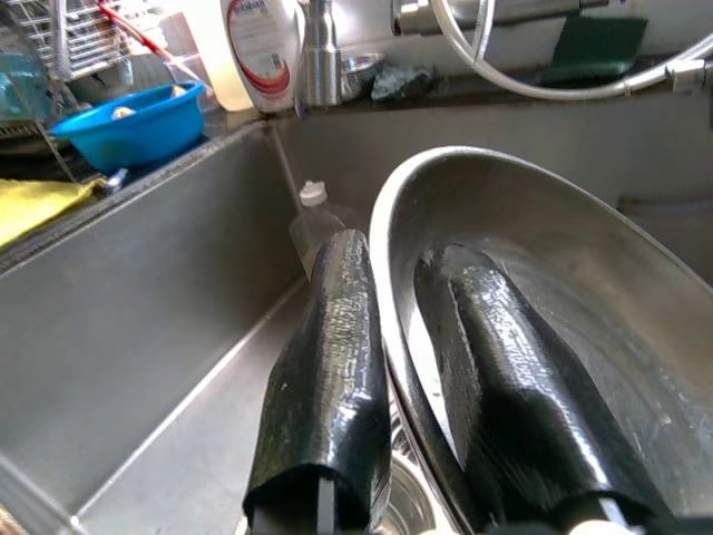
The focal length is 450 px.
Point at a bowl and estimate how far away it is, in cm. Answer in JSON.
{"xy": [164, 125], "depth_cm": 46.6}
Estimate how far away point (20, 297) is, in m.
0.357
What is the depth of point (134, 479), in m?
0.437
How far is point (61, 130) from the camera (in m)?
0.464
